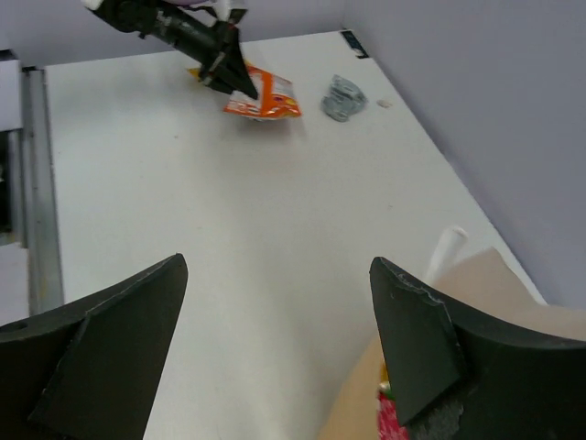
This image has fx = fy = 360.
camera depth of the surface at column 408, row 22 (centimetres): 72.0
camera depth of the surface at column 216, row 128 (centimetres): 68.6
camera depth of the surface at column 483, row 258 (centimetres): 30.3
camera depth of the surface at column 54, row 174 (centimetres): 59.3
camera depth of the surface at column 358, row 133 (centimetres): 72.4
